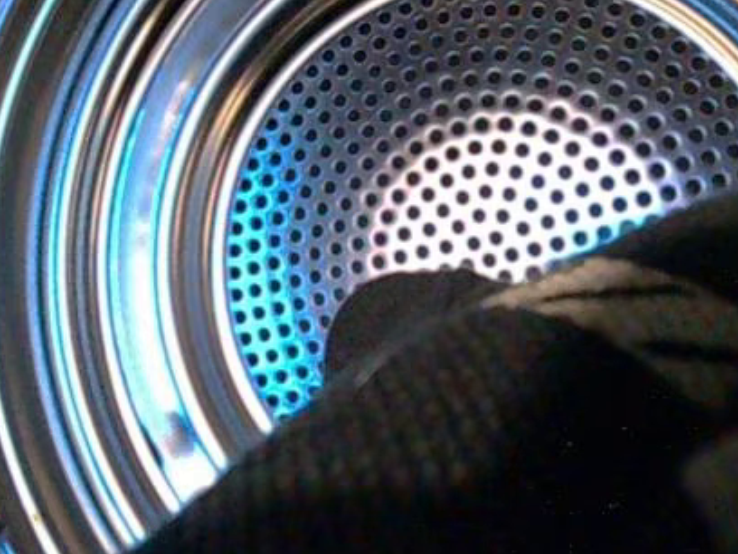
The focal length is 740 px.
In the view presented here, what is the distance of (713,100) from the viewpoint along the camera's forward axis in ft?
1.168

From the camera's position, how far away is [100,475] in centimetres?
43.1

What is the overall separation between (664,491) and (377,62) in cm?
37.6

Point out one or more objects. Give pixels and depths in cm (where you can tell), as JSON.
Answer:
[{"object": "dark garment", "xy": [592, 478]}, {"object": "drum", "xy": [501, 154], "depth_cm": 41.2}]

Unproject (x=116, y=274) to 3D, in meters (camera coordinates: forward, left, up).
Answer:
(0.440, 0.148, 0.002)

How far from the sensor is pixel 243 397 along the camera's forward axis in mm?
458

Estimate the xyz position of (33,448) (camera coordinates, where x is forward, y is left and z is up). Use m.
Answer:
(0.421, 0.184, -0.094)

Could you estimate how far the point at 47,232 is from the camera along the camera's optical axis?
1.385 feet

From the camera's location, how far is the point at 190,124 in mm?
429

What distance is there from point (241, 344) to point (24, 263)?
0.131 metres

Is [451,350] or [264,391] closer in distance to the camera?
[451,350]

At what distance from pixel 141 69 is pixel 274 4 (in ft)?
0.275

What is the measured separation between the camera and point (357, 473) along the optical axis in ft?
0.228

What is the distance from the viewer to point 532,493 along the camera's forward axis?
0.066 meters

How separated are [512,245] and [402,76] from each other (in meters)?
0.116

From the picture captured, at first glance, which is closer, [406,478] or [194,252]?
[406,478]

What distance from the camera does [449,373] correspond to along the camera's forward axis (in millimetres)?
79
